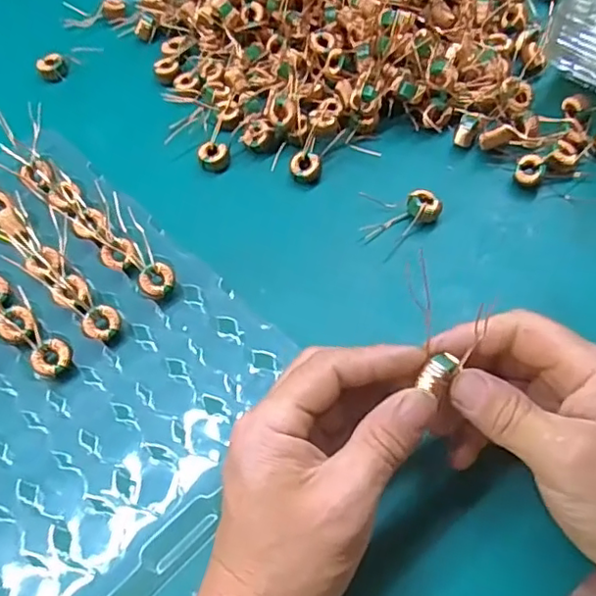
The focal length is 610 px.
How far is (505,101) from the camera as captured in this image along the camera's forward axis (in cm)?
43.5

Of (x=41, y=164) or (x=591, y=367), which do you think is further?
(x=41, y=164)

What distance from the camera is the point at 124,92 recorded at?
0.466m

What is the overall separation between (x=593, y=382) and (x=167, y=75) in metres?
0.377

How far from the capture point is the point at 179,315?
0.363 metres

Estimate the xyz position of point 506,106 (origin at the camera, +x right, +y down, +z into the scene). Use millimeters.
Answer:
(150, -138, 435)

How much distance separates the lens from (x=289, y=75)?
43.0 centimetres

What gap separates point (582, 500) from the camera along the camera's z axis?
23.8cm

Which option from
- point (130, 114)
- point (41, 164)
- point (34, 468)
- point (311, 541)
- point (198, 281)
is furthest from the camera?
point (130, 114)

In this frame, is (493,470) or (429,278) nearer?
(493,470)

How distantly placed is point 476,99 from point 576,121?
70 millimetres

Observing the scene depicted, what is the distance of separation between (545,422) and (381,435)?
68mm

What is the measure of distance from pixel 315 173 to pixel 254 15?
149 mm

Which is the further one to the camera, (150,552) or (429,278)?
(429,278)

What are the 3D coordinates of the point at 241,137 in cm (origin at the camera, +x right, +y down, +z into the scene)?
(-4.0, -11.4, 43.2)

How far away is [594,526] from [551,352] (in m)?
0.071

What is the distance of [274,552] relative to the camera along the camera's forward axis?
0.767ft

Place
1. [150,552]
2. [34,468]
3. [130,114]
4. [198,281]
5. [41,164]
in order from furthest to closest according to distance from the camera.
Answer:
[130,114]
[41,164]
[198,281]
[34,468]
[150,552]

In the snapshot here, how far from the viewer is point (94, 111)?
0.455 m

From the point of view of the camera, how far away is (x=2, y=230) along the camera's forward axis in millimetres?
376

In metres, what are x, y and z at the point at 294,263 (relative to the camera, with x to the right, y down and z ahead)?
(-0.002, -0.022, 0.390)

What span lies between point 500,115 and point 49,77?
348 mm

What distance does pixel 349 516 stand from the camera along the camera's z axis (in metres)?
0.236
